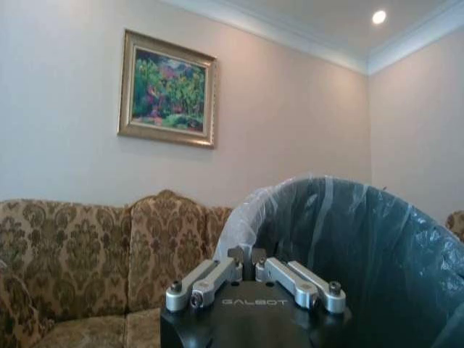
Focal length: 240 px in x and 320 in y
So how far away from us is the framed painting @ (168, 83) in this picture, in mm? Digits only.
2004

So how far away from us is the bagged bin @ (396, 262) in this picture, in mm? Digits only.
269

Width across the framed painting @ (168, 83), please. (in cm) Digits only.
77.6

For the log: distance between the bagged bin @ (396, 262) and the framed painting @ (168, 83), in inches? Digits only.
79.0

